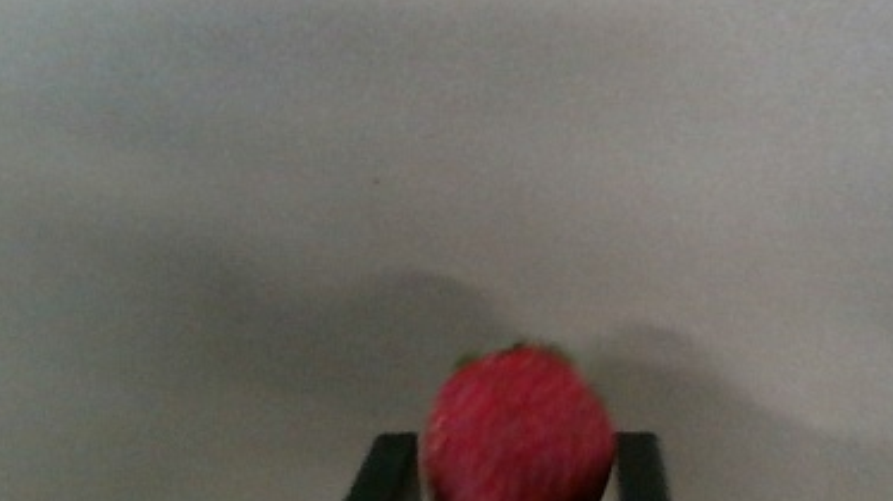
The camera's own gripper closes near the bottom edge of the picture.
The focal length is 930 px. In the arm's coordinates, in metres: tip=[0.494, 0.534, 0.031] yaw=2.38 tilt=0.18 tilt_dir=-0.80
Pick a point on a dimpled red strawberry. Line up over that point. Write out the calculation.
Dimpled red strawberry: pixel (516, 454)
Where the gripper would land: (515, 482)
Gap right in the picture ≈ 0.005 m
Gap up in the picture ≈ 0.015 m
Picture right, in the arm's axes = (cos(yaw), sin(yaw)) = (cos(2.38), sin(2.38)) = (-0.724, 0.690)
Picture up, in the arm's axes = (-sin(yaw), cos(yaw)) = (-0.690, -0.724)
Move = gap right × picture right + gap up × picture up = 0.005 × (-0.724, 0.690) + 0.015 × (-0.690, -0.724) = (-0.014, -0.007) m
Target = tip + move = (0.494, 0.534) + (-0.014, -0.007) = (0.480, 0.527) m
Length of the move = √((-0.014)² + (-0.007)²) = 0.016 m
Lined up already (within 0.02 m)? 0.016 < 0.02, so yes
